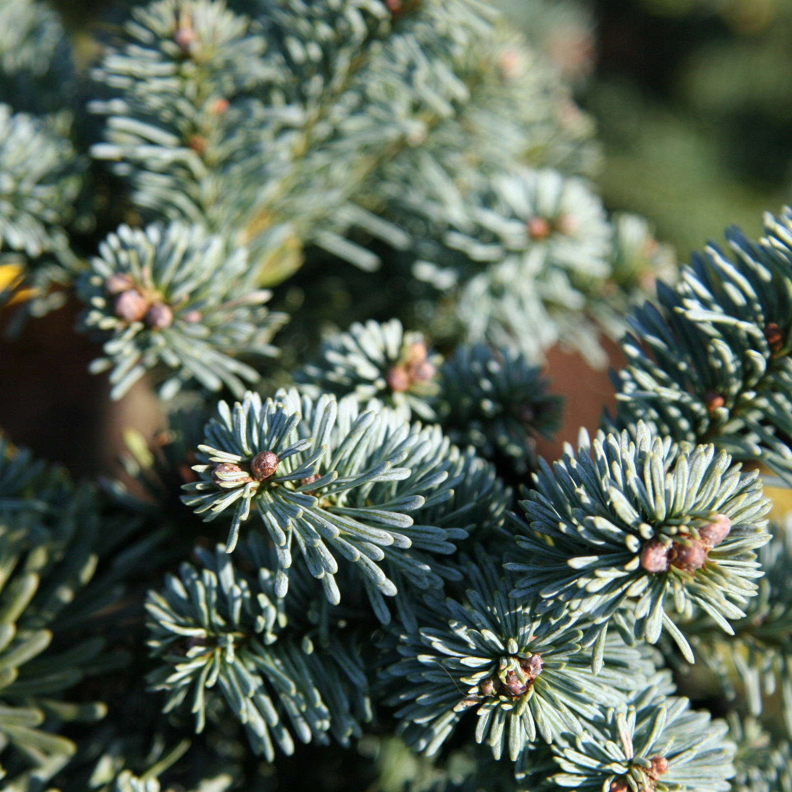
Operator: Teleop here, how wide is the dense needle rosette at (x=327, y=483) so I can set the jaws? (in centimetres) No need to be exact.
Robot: about 3 cm
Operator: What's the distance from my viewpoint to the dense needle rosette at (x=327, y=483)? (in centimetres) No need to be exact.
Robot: about 15 cm
